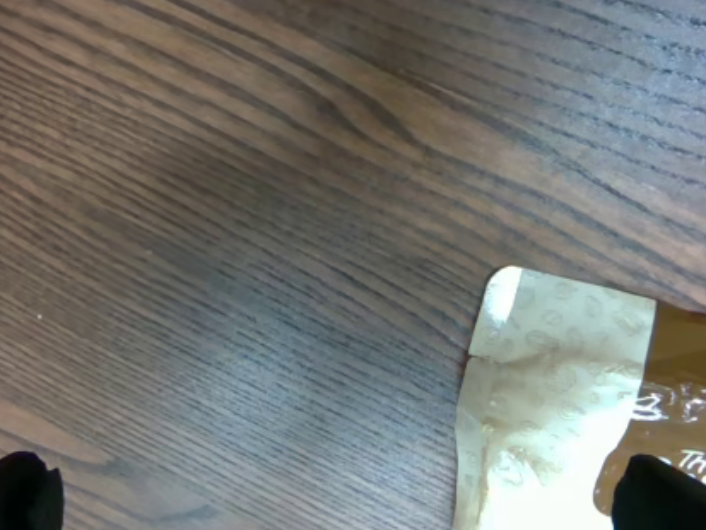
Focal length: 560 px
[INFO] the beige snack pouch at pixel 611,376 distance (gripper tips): 0.106 meters
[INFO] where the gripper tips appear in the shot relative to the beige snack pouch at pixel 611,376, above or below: below
